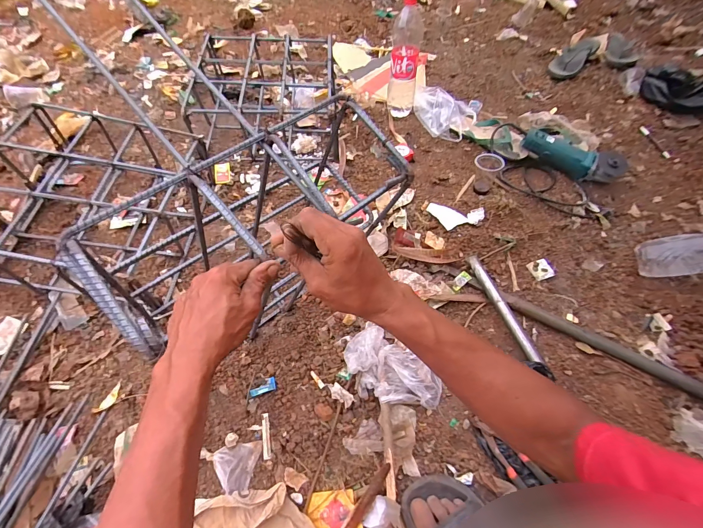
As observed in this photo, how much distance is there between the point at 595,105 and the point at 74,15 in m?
2.043

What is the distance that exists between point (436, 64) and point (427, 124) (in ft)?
1.491

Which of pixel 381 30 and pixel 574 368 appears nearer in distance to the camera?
pixel 574 368

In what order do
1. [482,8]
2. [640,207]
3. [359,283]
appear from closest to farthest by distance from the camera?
[359,283] → [640,207] → [482,8]

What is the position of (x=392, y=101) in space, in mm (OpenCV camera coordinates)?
(134, -535, 1099)

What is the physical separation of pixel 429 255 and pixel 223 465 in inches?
22.89

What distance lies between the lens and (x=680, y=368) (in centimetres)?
65.9

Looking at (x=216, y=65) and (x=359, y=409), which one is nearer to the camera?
(x=359, y=409)

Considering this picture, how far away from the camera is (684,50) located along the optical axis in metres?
1.330

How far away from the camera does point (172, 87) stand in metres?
1.121

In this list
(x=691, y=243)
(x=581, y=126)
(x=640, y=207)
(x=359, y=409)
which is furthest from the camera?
(x=581, y=126)

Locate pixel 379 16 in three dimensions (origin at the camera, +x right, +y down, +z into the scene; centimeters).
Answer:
(12.6, -112.9, 151.6)

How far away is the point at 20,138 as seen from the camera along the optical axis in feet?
3.335

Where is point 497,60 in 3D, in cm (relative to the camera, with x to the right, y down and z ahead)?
(58.1, -80.9, 132.4)

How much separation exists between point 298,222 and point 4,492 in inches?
26.56

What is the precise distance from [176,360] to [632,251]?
0.979 meters

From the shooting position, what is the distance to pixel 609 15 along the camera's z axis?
152.9cm

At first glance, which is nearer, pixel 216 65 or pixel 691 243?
pixel 691 243

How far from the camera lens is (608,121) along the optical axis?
1.091 m

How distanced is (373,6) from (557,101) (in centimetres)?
96.9

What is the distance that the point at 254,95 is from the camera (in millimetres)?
1129

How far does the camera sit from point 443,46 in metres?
1.399

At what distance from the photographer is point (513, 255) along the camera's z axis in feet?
2.662
